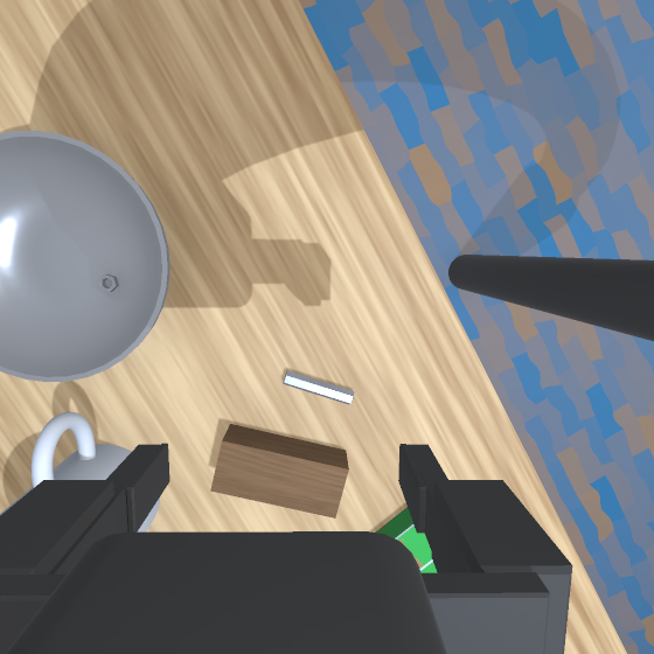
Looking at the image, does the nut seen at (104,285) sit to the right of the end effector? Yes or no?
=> No
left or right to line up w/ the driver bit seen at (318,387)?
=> Hmm, right.
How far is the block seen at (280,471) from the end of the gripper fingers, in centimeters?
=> Roughly 15.5 centimetres.
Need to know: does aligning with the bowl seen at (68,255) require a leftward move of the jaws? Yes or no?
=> Yes
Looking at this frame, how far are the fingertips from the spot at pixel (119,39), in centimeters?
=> Around 27.3 centimetres, I'd say.
